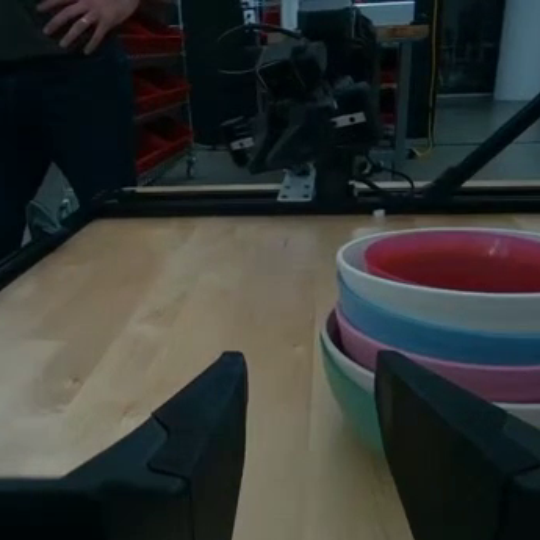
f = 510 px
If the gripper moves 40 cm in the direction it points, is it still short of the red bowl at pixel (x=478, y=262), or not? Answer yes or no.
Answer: no
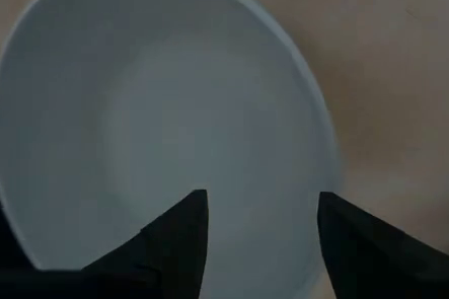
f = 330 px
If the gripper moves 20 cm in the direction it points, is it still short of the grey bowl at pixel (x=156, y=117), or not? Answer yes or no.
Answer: no
